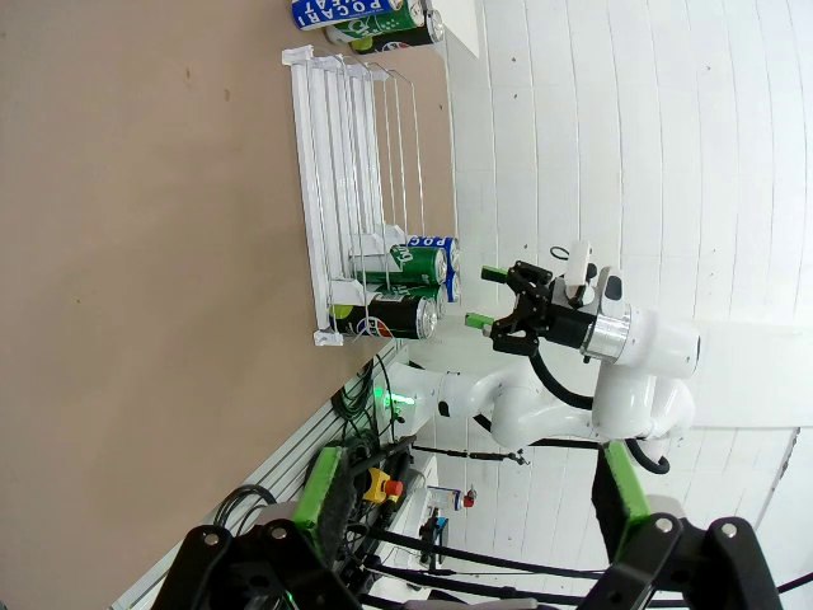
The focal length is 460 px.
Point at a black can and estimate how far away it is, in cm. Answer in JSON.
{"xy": [399, 317], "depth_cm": 56.3}
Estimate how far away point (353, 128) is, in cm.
64.5
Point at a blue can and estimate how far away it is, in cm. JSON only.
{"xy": [450, 244], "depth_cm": 67.3}
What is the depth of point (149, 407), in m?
0.349
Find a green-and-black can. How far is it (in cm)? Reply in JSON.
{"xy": [413, 266], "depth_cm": 62.3}
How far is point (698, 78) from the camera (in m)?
1.511
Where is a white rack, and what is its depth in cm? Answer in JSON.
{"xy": [337, 95], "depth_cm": 59.2}
